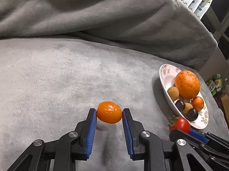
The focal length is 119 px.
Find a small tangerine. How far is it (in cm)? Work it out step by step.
Pixel: (109, 111)
Endpoints: (109, 101), (109, 123)
Size in the image = 123 - 101 = 22 px
Real size ≈ 2.3 cm
Depth = focal length * real size / size in the image = 119 * 2.3 / 22 = 12.4 cm
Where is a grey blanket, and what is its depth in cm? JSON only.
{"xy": [34, 88], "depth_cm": 13.3}
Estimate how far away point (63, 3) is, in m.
0.18
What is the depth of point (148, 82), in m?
0.24
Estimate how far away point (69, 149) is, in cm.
6.3
